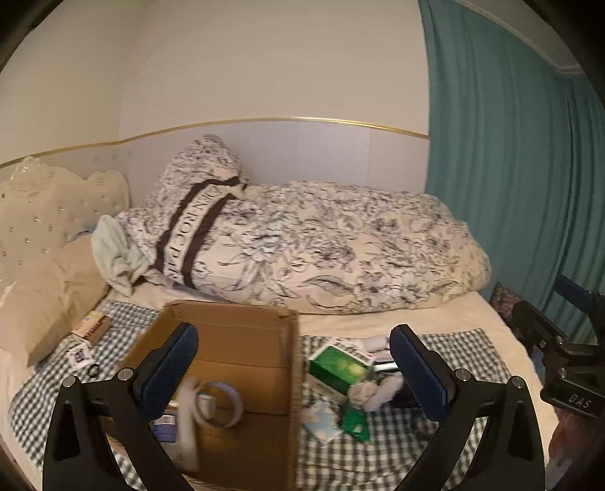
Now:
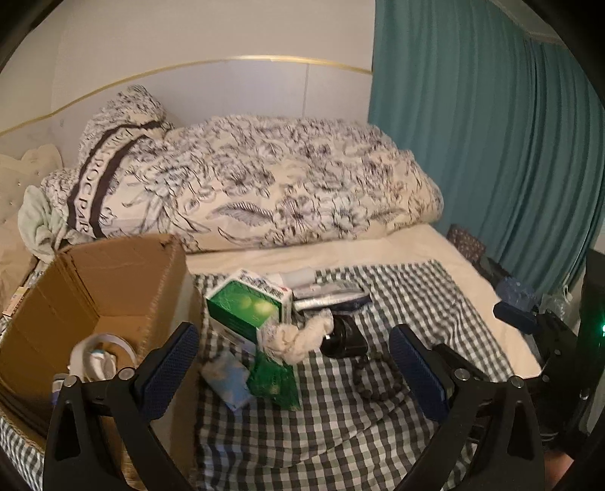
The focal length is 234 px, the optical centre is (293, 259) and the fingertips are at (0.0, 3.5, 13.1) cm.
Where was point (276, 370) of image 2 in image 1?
[359, 416]
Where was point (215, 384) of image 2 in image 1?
[311, 425]
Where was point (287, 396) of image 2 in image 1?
[363, 434]
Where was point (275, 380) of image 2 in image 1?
[358, 423]
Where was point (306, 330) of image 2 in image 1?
[382, 386]
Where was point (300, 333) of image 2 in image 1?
[378, 389]
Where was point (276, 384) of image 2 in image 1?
[359, 426]
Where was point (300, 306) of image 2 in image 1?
[378, 368]
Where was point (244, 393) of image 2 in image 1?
[333, 431]
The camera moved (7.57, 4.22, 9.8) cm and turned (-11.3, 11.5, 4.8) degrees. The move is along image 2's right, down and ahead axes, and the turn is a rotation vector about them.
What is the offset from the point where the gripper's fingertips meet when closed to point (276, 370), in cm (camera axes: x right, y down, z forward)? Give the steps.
In image 1: (359, 416)
Lens distortion: too large to triangulate
Depth ≈ 25.3 cm
Right of the camera ≈ -1.9 cm
Down from the camera ≈ 13.2 cm
Offset = (right, down, depth) − fingertips = (-1.9, 13.2, 25.3) − (0.0, 3.5, 13.1) = (-1.9, 9.7, 12.2) cm
Would closing now pinch that exact spot? no
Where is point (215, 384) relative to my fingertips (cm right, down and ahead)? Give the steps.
In image 1: (311, 425)
Lens distortion: too large to triangulate
Depth ≈ 24.2 cm
Right of the camera ≈ -9.4 cm
Down from the camera ≈ 15.2 cm
Offset = (right, down, depth) − fingertips = (-9.4, 15.2, 24.2) − (0.0, 3.5, 13.1) = (-9.4, 11.7, 11.1) cm
Would closing now pinch that exact spot? no
